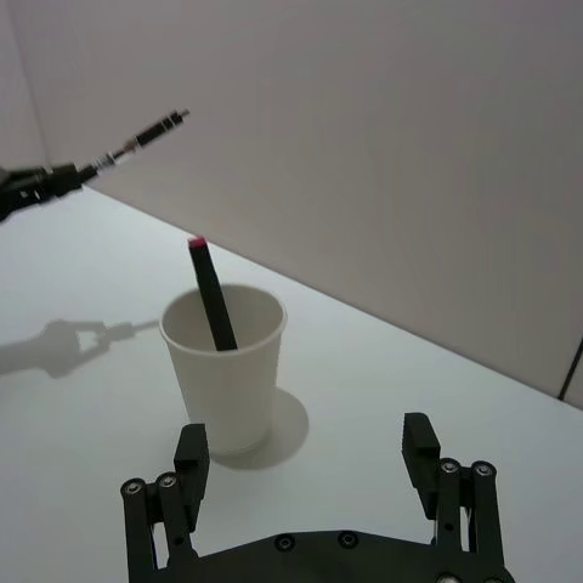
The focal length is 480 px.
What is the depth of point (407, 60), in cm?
39.7
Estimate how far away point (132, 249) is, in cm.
69.5
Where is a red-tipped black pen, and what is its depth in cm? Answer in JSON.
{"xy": [207, 278], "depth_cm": 35.9}
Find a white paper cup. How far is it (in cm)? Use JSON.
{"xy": [228, 385], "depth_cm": 32.5}
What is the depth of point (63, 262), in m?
0.667
